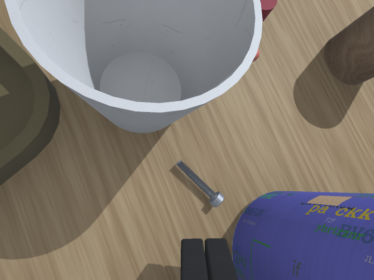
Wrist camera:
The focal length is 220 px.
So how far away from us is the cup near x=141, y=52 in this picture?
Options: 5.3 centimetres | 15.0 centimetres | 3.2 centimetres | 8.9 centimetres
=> 15.0 centimetres
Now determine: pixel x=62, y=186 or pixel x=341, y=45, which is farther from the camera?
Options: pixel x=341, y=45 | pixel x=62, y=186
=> pixel x=341, y=45
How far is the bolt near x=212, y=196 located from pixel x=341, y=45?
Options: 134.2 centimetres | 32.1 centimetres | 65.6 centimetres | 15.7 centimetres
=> 15.7 centimetres
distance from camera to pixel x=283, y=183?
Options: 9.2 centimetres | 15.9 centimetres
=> 15.9 centimetres
